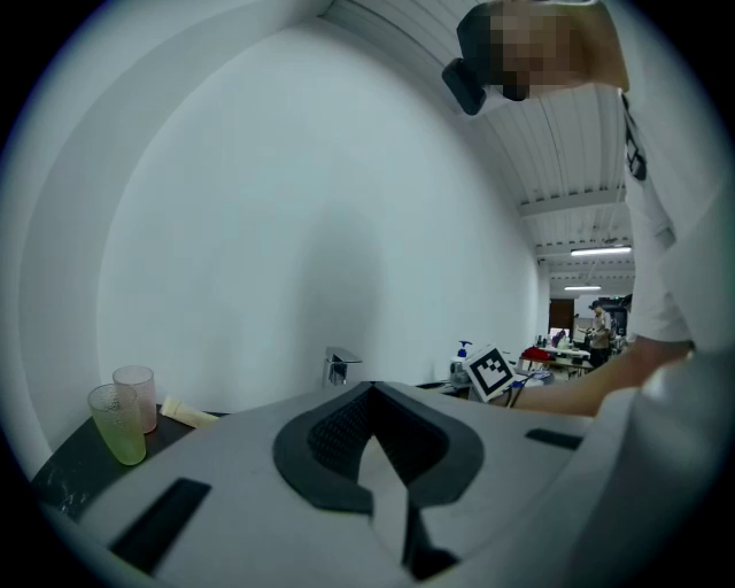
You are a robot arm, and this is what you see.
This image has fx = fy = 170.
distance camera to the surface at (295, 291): 0.376 m
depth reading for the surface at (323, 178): 0.401 m
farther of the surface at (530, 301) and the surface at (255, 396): the surface at (530, 301)
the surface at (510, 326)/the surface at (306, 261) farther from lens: the surface at (510, 326)
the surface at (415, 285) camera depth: 0.591 m
